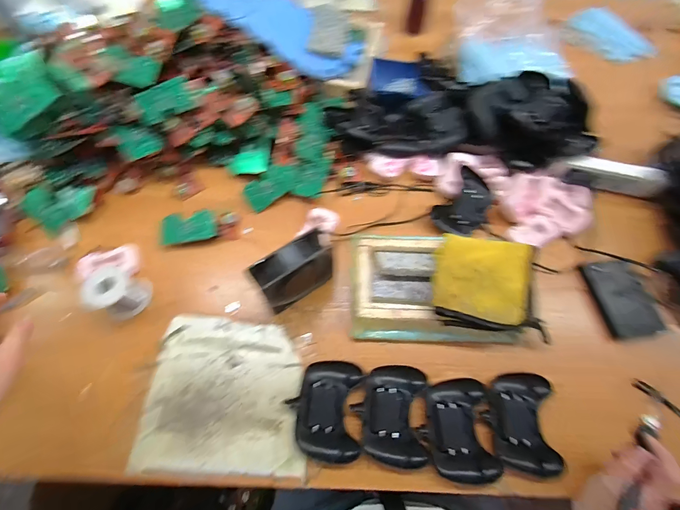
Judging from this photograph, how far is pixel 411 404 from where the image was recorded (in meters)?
0.43

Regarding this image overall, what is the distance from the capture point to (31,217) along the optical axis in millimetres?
544

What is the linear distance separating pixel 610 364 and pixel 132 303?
0.77m

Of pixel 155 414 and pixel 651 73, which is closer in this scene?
pixel 155 414

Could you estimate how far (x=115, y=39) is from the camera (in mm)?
556

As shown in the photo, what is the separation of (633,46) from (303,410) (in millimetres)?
1241

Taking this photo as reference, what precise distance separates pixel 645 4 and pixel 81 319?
155.3 cm

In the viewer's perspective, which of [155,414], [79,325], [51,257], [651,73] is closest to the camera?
[155,414]

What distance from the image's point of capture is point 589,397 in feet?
1.77

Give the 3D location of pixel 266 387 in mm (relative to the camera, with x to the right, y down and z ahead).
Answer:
(-106, 192, 447)

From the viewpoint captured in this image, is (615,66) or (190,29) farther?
(615,66)

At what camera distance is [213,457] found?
1.331 ft

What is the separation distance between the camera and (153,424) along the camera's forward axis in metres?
0.42

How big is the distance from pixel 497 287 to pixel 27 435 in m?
0.66

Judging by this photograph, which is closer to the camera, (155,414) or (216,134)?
(155,414)

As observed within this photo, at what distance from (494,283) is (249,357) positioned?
383 millimetres

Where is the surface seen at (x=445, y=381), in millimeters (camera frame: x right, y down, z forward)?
(153, 183, 449)

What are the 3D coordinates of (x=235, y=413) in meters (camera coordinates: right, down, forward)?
(-0.147, 0.221, 0.433)

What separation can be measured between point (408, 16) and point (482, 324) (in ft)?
2.67

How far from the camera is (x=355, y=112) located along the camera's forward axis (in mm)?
650

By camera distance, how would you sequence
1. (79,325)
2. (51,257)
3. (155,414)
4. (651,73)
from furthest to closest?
1. (651,73)
2. (51,257)
3. (79,325)
4. (155,414)

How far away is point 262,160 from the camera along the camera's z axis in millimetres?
575

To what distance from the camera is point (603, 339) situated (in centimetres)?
50.3
